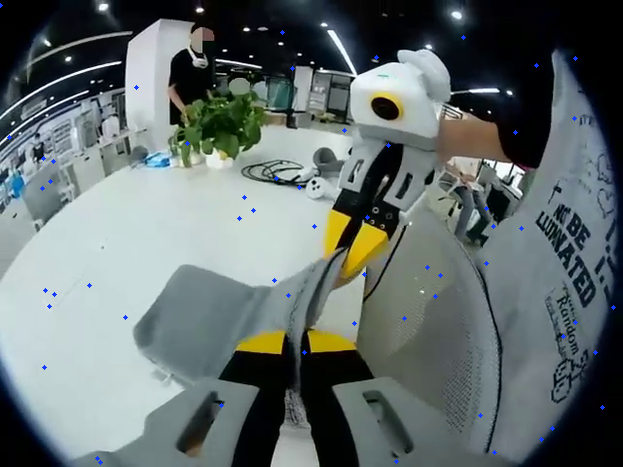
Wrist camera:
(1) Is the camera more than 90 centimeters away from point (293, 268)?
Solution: No.
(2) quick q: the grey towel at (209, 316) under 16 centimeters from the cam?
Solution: No.
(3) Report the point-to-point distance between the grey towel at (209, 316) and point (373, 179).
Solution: 28.5 centimeters.
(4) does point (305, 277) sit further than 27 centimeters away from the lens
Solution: No.
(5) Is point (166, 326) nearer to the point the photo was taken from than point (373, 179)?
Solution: No.
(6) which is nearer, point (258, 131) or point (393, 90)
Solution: Point (393, 90).
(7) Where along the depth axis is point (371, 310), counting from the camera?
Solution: 32.3 centimeters.
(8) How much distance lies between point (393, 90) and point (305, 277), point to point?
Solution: 14.9 centimeters.
